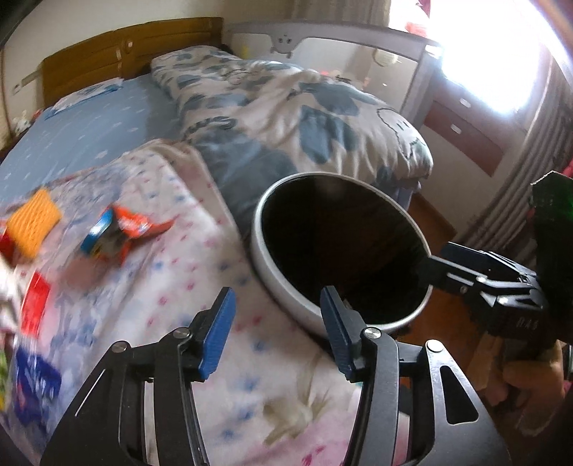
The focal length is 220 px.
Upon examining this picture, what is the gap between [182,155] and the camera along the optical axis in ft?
0.950

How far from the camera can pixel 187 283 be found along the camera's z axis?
0.167 meters

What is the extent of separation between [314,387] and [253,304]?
0.256ft

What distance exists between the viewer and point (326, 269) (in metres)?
0.304

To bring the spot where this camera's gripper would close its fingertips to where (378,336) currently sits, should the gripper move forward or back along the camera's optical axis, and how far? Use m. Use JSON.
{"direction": "back", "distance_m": 0.060}

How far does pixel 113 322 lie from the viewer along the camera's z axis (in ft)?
0.430

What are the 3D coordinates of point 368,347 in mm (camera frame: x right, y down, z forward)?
(34, 41, 69)

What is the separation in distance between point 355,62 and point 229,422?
42.89 inches

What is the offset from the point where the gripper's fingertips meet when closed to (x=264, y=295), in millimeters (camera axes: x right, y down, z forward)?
(-9, 13, 40)

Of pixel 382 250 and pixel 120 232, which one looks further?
pixel 382 250

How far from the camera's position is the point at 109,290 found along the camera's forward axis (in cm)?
14.8

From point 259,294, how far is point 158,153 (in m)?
0.277

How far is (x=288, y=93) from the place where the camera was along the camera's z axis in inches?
18.19

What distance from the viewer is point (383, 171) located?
1.187 ft

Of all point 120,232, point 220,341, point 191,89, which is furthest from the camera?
point 191,89

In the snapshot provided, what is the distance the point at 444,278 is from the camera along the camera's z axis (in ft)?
0.356

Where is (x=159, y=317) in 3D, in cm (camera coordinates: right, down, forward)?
(-8.9, 6.3, 14.4)

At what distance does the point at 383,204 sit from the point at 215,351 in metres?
0.266

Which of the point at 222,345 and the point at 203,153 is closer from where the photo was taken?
the point at 222,345

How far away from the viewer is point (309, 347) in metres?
0.147

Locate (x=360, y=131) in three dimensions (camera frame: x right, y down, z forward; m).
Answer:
(0.152, -0.187, 0.347)

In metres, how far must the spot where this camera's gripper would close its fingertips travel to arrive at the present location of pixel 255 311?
0.040

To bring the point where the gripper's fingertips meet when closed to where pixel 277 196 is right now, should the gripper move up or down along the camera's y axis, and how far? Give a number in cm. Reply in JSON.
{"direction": "up", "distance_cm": 7.6}

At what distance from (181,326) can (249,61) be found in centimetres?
127.3

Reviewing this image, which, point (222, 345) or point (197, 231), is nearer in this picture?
point (222, 345)

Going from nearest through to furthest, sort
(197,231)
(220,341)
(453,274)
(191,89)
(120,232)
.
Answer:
(220,341) < (453,274) < (120,232) < (197,231) < (191,89)
